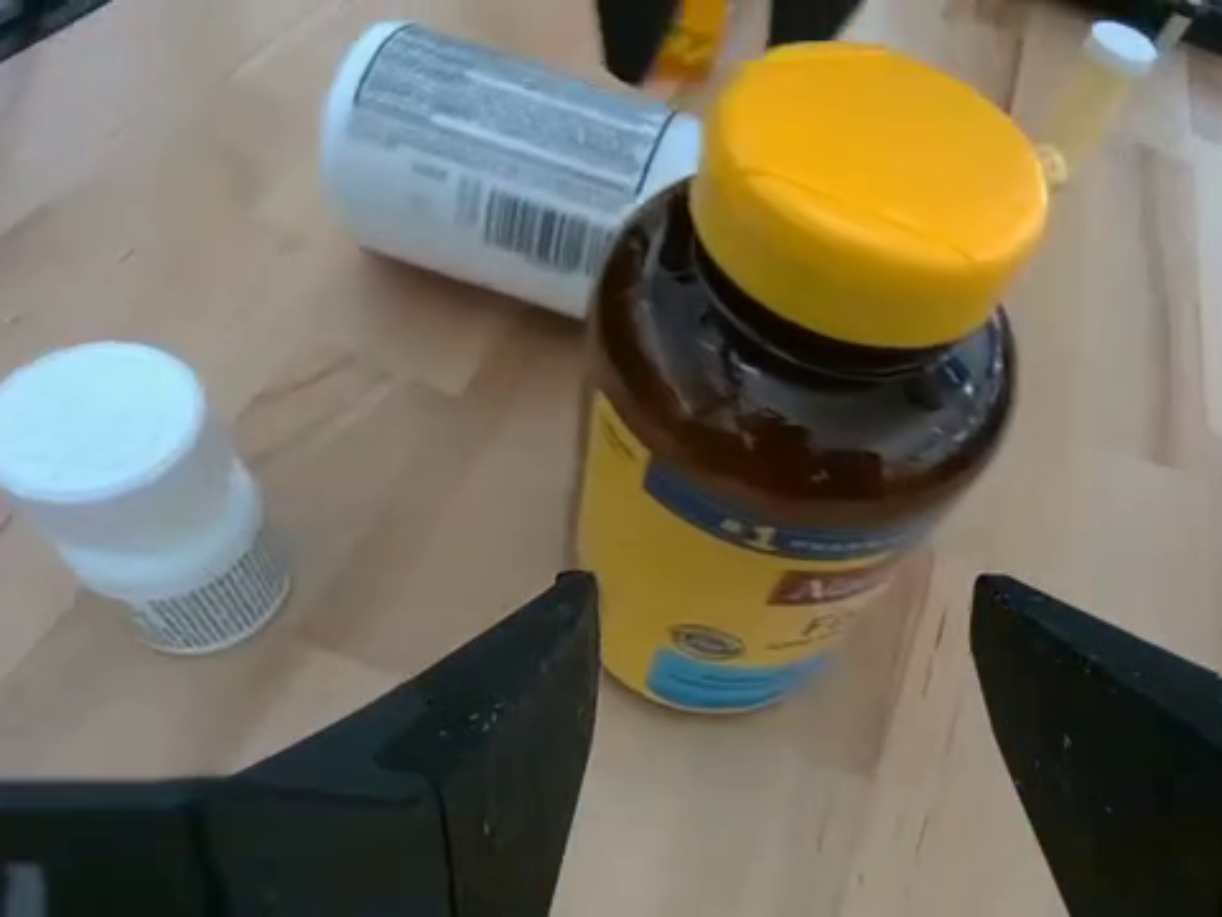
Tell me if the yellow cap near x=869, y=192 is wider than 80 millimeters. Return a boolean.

False

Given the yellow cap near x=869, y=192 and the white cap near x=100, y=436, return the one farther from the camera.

The white cap is deeper.

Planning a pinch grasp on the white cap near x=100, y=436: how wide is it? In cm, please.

I'd estimate 3.6 centimeters.

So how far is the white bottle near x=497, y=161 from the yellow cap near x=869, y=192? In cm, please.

Estimated: 13.8 centimeters.

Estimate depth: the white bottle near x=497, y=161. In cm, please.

That's 20.8 centimeters.

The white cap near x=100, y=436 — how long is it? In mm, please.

Around 70 millimeters long.

